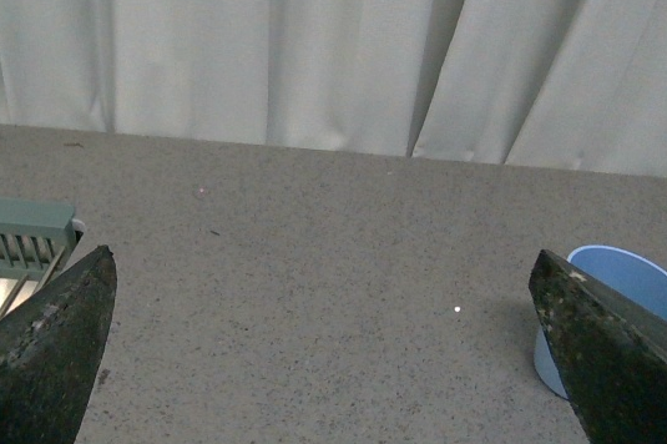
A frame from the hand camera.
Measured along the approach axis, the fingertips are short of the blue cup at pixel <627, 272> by 20 centimetres.
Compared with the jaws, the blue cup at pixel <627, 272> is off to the right.
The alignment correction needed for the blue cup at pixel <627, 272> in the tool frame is 25 centimetres to the right and 18 centimetres down.
